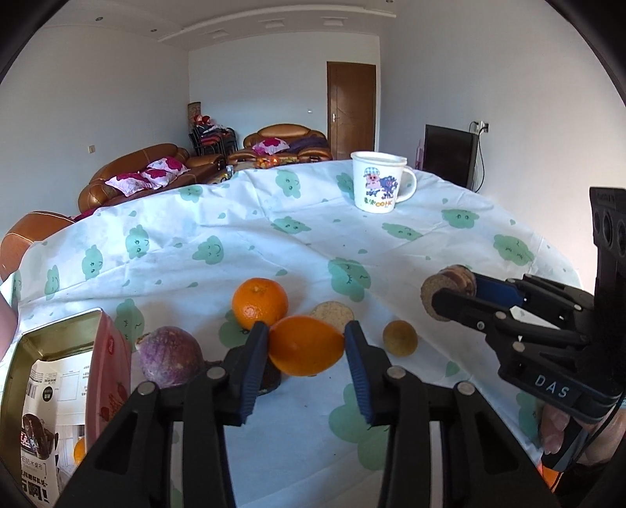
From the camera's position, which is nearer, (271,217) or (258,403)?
(258,403)

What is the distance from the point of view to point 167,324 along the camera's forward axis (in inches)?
7.62

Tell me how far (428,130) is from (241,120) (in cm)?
334.2

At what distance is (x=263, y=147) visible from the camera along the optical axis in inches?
124.17

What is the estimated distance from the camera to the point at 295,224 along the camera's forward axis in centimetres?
35.2

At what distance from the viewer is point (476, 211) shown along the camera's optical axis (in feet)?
1.04

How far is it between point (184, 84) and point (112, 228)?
4711 millimetres

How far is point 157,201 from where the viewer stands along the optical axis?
1.080ft

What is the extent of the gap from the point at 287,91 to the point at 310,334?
4492mm

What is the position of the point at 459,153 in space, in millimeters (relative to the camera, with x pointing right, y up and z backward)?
(1048, 780, -1255)

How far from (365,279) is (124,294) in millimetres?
280

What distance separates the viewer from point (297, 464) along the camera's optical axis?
104 mm

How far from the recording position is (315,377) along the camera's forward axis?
0.16 meters

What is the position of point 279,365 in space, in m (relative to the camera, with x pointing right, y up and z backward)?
(-0.014, -0.050, -0.115)

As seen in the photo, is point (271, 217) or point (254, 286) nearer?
point (254, 286)

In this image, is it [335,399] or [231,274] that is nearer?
[335,399]

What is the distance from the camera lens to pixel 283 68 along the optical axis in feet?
10.12

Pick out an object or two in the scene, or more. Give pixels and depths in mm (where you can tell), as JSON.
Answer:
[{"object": "small yellow-brown fruit", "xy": [400, 337], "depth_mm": 163}, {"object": "open gold-lined tin", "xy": [59, 352]}, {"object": "orange", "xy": [305, 346], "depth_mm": 113}, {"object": "cloud-print cloth", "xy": [235, 242], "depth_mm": 310}]
